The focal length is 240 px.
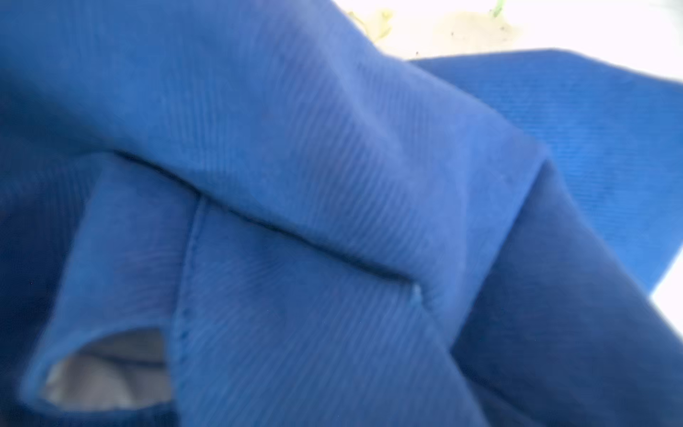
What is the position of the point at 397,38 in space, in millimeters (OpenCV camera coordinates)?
(35, -86, 132)

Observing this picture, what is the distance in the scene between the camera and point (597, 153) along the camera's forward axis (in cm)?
6.9

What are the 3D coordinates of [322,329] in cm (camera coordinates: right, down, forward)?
(-0.3, 2.7, 5.7)

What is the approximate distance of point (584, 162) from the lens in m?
0.07

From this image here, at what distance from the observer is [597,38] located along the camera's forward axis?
0.13 metres

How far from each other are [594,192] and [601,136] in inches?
0.60

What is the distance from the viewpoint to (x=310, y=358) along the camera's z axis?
5.5 cm

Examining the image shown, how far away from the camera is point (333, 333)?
0.06 meters

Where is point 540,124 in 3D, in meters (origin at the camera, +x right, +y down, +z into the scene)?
(0.061, -0.022, 0.071)

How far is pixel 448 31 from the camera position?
13.1 centimetres

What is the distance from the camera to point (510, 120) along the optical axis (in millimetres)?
72

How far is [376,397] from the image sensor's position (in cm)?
5.2

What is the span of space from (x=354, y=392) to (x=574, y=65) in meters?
0.10

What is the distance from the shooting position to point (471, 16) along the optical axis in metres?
0.13
